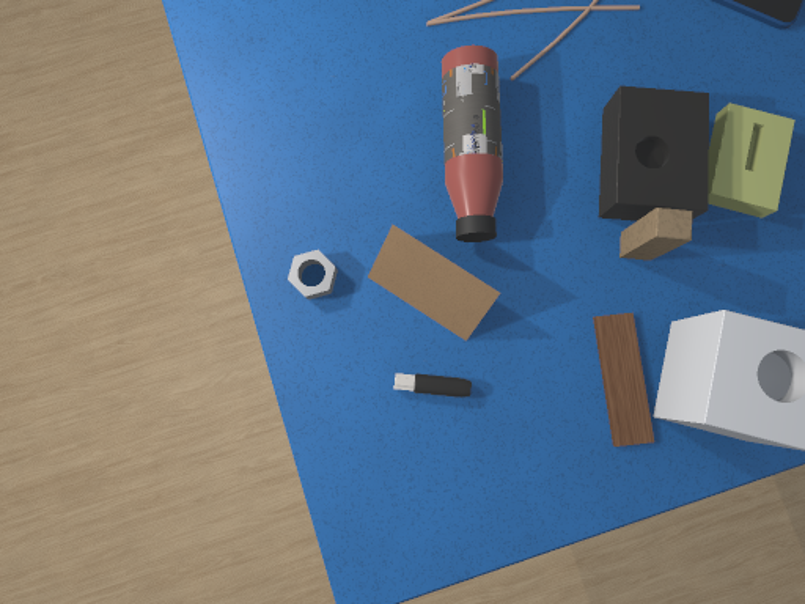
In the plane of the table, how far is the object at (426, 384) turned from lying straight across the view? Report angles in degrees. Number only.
6

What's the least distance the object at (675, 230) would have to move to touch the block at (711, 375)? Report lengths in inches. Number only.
2.0

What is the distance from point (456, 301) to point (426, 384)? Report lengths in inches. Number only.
2.6

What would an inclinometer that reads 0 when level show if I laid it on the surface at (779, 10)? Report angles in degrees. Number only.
1

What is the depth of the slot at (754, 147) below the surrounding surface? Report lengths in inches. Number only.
0.4

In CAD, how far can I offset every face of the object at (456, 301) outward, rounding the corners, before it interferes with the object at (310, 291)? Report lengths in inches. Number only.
0.9

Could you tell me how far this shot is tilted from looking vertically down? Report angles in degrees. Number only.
8

